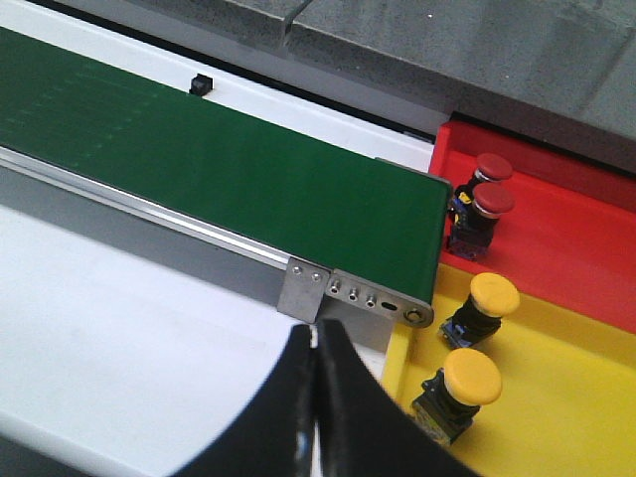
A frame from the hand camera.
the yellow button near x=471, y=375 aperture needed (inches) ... 1.4
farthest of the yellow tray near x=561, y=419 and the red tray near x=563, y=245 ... red tray
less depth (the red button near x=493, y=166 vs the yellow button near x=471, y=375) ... yellow button
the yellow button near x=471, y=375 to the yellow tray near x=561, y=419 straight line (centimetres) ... 13.3
